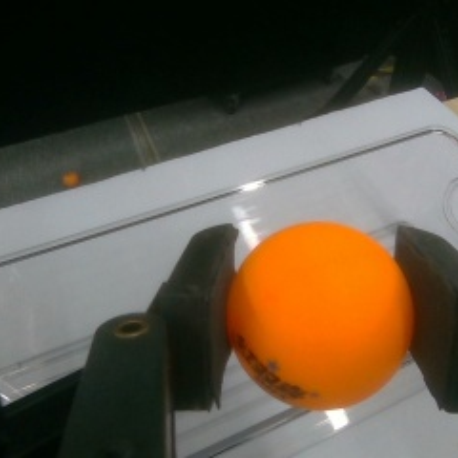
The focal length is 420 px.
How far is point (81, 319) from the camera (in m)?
0.217
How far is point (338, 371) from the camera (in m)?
0.076
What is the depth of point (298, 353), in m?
0.076
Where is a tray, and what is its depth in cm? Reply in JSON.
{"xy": [25, 334], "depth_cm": 20.7}
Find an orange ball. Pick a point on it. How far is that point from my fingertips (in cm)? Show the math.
Where the fingertips would meet: pixel (308, 253), depth ≈ 11.2 cm
Orange ball: pixel (319, 313), depth ≈ 7.5 cm
Forward = object depth − fingertip depth = 7.5 − 11.2 = -3.7 cm
Right of the fingertips ≈ -0.1 cm
Down from the fingertips ≈ 0.9 cm
Total distance = √(forward² + right² + down²) = √((-3.7)² + (-0.1)² + 0.9²) = 3.8 cm
